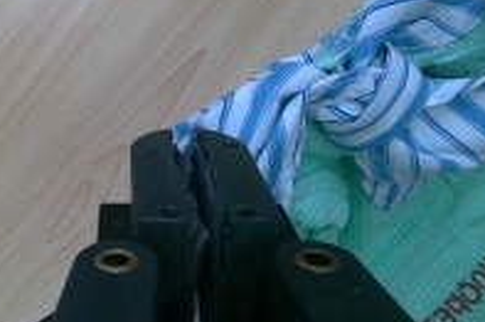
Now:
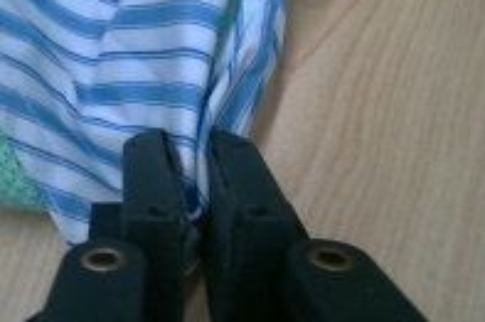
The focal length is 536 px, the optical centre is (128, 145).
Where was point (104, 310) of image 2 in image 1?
on the gripper
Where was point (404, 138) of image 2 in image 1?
out of view
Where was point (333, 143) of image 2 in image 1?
out of view
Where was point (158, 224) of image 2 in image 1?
on the gripper
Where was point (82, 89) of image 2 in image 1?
out of view
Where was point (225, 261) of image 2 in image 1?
on the gripper
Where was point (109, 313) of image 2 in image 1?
on the gripper
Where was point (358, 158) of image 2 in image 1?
out of view
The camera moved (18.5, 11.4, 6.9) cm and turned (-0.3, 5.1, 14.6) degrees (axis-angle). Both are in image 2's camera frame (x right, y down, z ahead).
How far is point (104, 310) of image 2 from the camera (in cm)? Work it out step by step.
Same point in image 1: it moves with the camera, so can't triangulate
Depth ≈ 6.2 cm
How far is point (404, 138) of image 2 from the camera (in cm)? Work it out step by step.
Same point in image 1: out of view, so can't triangulate
Depth ≈ 11.7 cm
